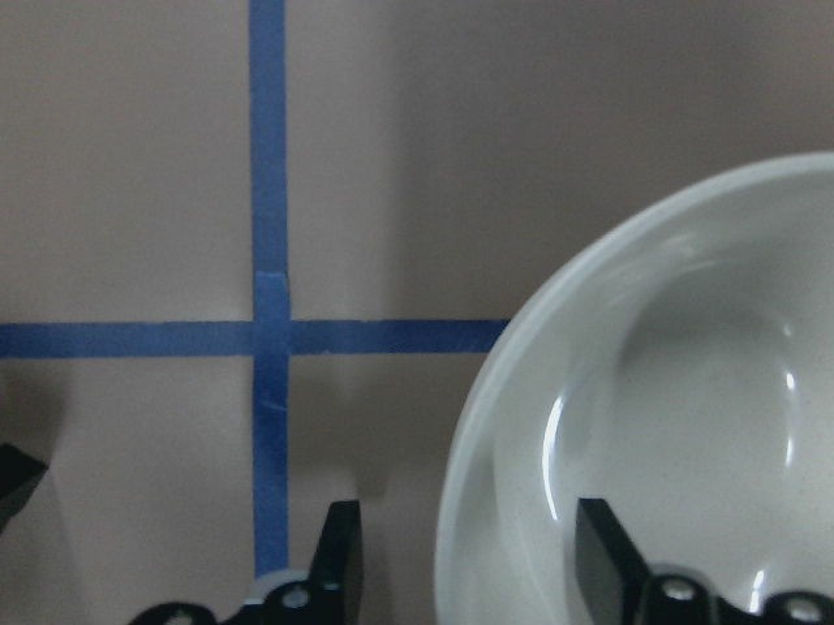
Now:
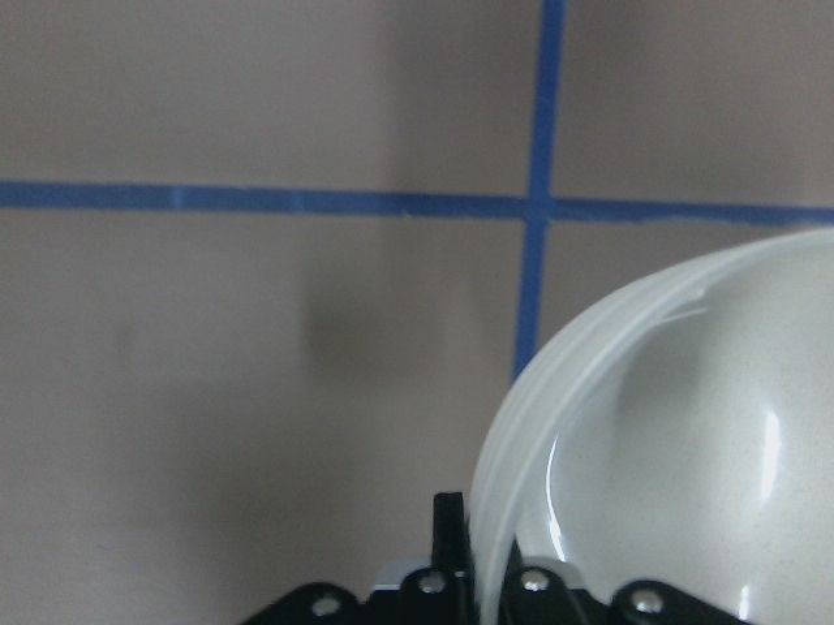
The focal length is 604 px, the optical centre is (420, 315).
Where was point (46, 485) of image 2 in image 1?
out of view
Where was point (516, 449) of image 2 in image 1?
moved
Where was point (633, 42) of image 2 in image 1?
out of view
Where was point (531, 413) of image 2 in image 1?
moved
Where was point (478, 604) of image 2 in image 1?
on the gripper
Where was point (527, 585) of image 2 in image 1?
on the gripper
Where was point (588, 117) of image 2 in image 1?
out of view
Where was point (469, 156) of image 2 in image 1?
out of view
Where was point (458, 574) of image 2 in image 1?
on the gripper
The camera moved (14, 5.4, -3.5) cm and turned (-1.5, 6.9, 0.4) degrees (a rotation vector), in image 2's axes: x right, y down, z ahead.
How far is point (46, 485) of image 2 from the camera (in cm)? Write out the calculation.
Same point in image 1: out of view, so can't triangulate
Depth ≈ 23.5 cm
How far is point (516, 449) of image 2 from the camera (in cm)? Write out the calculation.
Same point in image 1: it moved, so can't triangulate
Depth ≈ 14.3 cm
